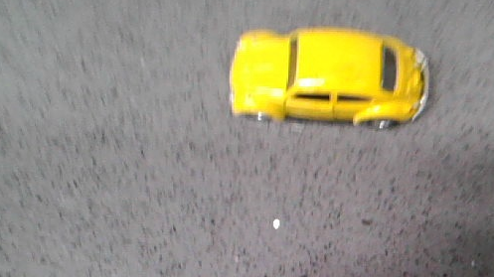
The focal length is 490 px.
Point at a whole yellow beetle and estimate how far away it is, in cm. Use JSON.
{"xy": [327, 78], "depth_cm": 24.6}
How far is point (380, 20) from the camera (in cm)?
29.4
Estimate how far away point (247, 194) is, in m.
0.275
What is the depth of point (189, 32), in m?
0.297
